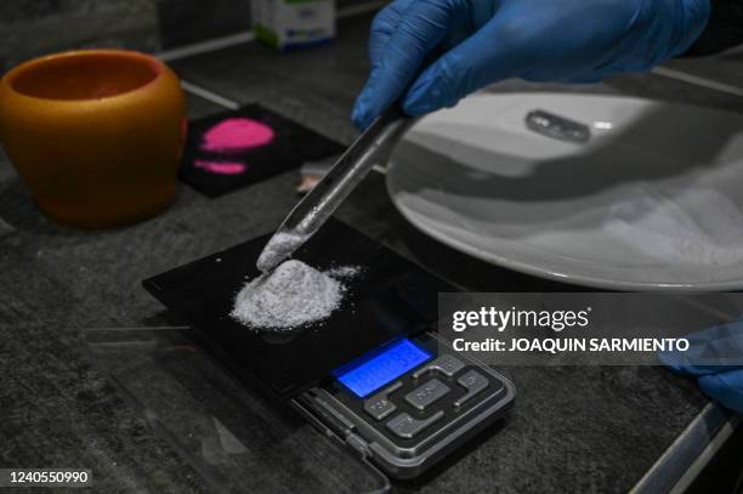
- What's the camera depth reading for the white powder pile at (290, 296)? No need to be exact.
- 534 mm
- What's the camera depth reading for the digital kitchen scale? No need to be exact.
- 509 mm
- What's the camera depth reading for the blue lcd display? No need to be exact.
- 513 mm
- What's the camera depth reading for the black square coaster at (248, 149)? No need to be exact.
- 719 mm
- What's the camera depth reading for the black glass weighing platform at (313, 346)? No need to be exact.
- 512 mm
